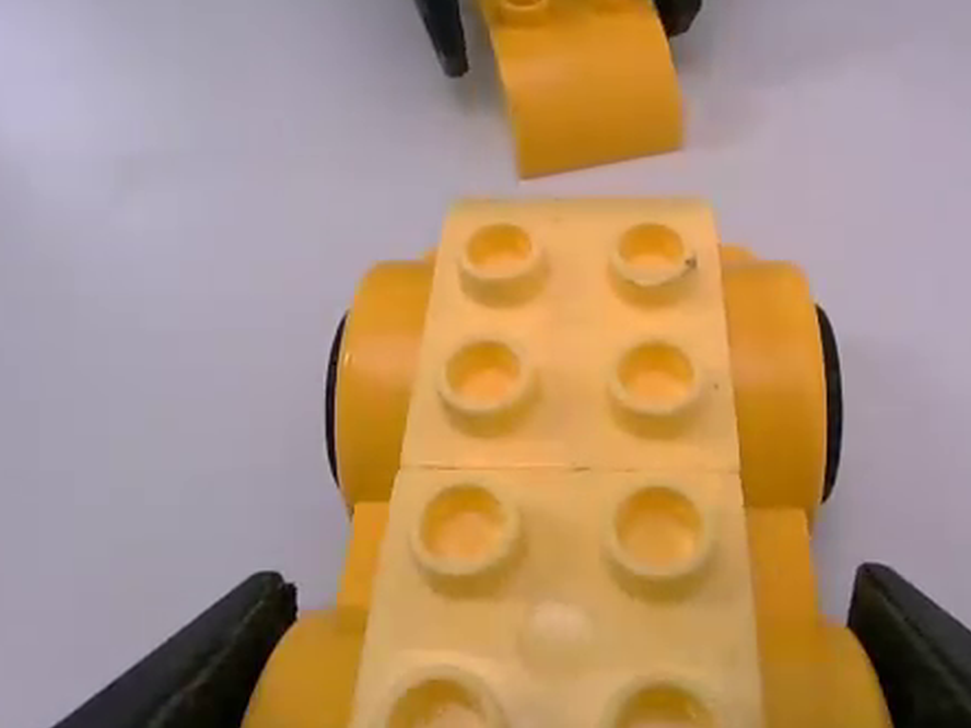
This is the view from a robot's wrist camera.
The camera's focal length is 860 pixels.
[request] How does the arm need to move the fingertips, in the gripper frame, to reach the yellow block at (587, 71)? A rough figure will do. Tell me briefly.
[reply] Should be 3 millimeters right, 43 millimeters up and 89 millimeters forward.
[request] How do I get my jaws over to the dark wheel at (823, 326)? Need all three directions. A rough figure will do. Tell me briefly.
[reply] 30 millimeters right, 25 millimeters up and 22 millimeters forward, gripper frame.
